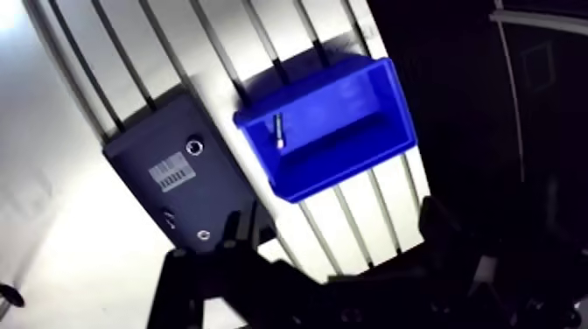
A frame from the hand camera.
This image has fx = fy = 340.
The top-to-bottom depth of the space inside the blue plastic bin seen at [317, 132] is 71 mm.
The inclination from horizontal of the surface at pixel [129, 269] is 0°.
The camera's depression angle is 65°.
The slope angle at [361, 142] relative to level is 82°.
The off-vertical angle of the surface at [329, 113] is 88°.
